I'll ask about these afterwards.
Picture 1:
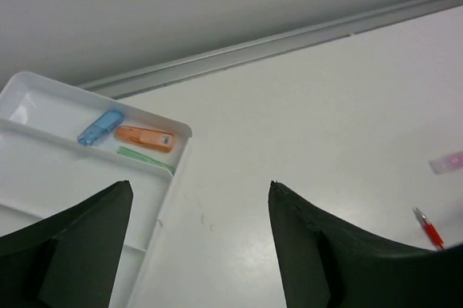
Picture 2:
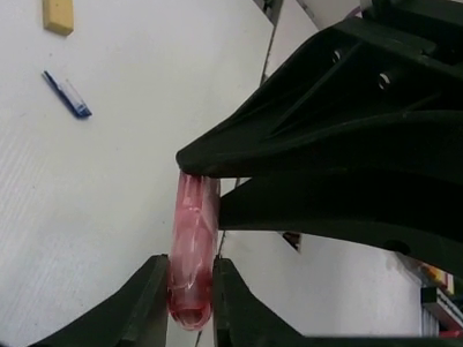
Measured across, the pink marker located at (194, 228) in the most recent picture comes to 1.4 cm.
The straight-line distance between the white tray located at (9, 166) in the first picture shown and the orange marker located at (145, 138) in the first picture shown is 18.7 cm.
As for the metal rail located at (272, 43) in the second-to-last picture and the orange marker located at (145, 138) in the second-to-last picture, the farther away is the metal rail.
